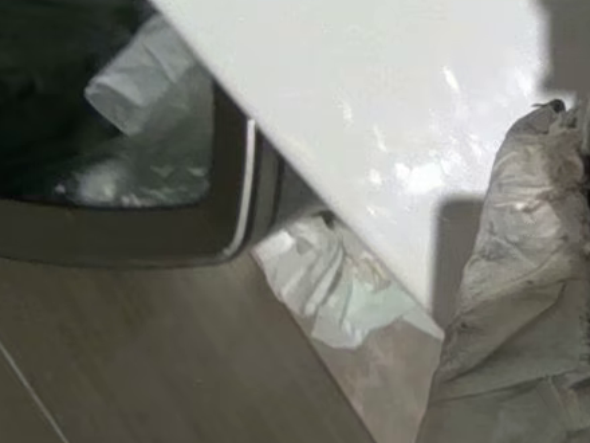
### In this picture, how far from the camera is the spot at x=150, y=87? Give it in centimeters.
Around 59.1 centimeters

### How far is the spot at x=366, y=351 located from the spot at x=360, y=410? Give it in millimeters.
Around 60 millimeters

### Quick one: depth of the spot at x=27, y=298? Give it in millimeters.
Around 604 millimeters

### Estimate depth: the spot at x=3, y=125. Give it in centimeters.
Around 56.9 centimeters

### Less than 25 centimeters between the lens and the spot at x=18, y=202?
No

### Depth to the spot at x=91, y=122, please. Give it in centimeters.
Around 62.2 centimeters

